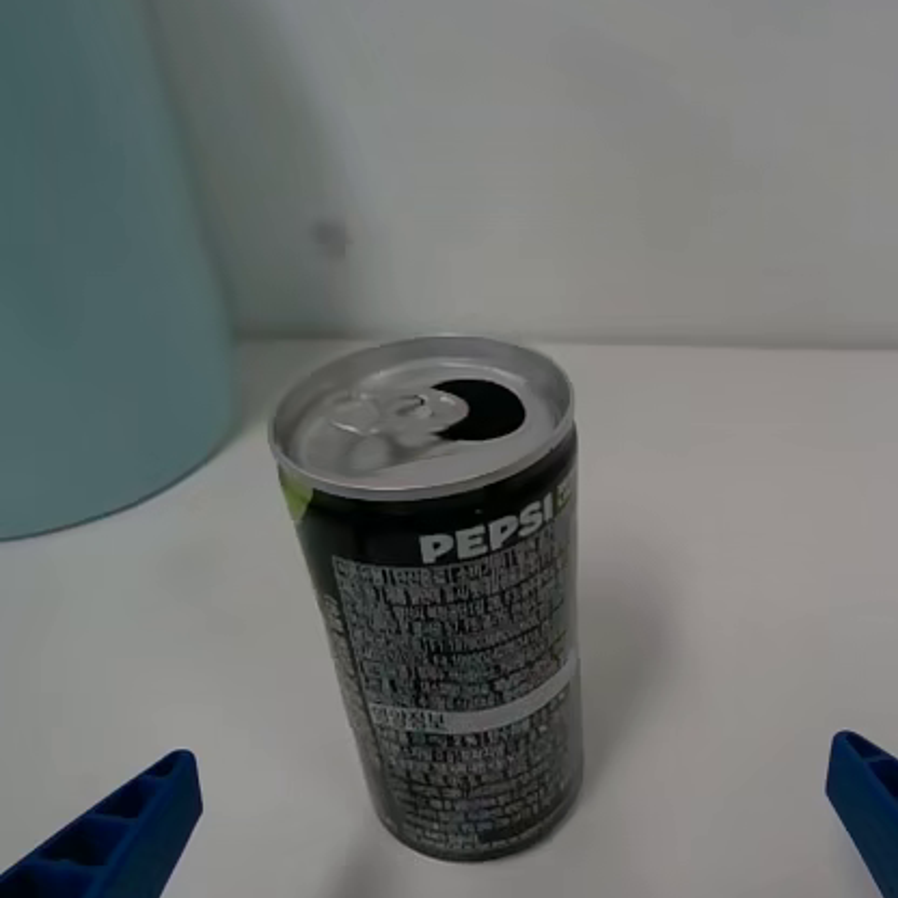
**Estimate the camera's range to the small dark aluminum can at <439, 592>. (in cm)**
About 13.9 centimetres.

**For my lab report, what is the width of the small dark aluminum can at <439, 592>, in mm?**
About 47 millimetres.

